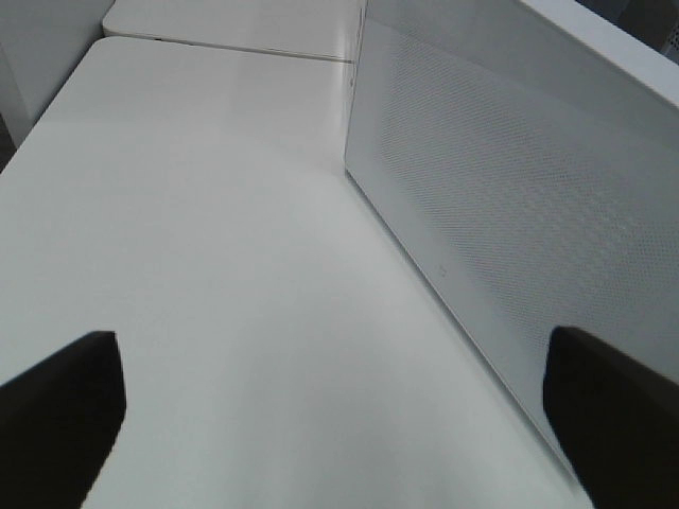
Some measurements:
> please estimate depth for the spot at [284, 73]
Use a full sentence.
In camera coordinates, the spot at [284, 73] has a depth of 64.9 cm.
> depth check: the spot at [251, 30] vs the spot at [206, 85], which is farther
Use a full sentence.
For the spot at [251, 30] versus the spot at [206, 85], the deeper object is the spot at [251, 30].
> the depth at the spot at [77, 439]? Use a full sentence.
From the lens, the spot at [77, 439] is about 10.0 cm away.
